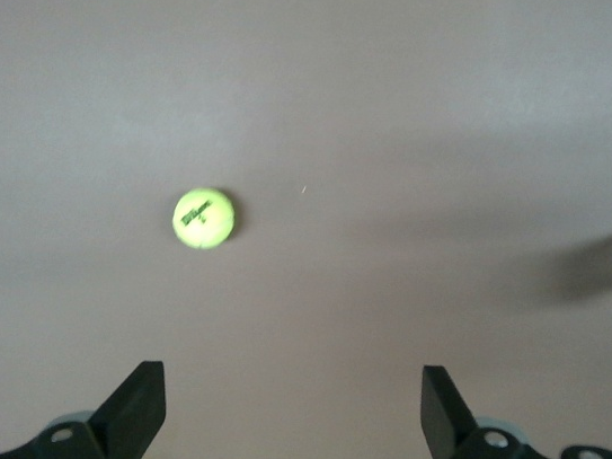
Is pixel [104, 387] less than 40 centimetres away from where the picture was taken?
no
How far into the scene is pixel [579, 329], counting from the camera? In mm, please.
577 millimetres
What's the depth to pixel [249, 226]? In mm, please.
557 millimetres
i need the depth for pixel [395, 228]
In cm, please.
55.4 centimetres
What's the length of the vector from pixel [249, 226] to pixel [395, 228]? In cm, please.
18.5 centimetres
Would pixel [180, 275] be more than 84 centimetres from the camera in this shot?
no
